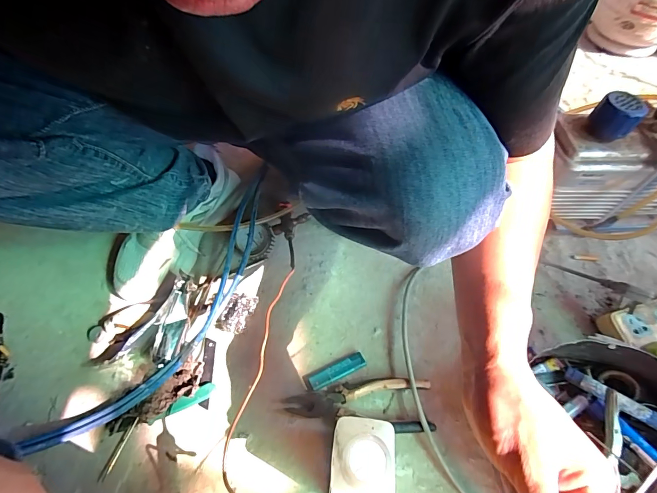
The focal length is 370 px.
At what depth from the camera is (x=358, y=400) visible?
0.50 m

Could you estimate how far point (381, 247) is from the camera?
0.31 meters

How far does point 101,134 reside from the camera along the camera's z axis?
1.196ft

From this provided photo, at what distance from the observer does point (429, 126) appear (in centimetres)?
26.7

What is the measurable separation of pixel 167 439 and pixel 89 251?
0.36 m

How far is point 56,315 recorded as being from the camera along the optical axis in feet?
1.88

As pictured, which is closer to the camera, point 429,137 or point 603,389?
point 429,137

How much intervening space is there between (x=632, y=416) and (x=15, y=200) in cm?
73.4

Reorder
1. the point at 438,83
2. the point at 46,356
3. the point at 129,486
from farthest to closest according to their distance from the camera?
the point at 46,356, the point at 129,486, the point at 438,83

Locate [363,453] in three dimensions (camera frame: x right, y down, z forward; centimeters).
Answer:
(3.2, 18.8, 33.7)

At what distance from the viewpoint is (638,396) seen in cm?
46.5

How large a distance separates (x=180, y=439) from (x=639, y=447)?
0.55 metres

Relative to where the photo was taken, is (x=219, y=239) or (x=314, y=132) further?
(x=219, y=239)

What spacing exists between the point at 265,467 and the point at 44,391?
0.32 meters

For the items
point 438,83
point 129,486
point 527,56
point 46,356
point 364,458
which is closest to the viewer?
point 527,56

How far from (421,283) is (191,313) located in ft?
1.19

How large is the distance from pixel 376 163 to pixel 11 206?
0.34m

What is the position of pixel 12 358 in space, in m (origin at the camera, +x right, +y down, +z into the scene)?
(-0.451, 0.160, 0.529)

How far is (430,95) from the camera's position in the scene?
0.28m

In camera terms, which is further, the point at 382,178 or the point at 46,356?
the point at 46,356

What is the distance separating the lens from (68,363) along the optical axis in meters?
0.53

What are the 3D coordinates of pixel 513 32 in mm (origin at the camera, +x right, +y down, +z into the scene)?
(122, -142, 245)

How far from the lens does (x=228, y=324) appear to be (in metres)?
0.54
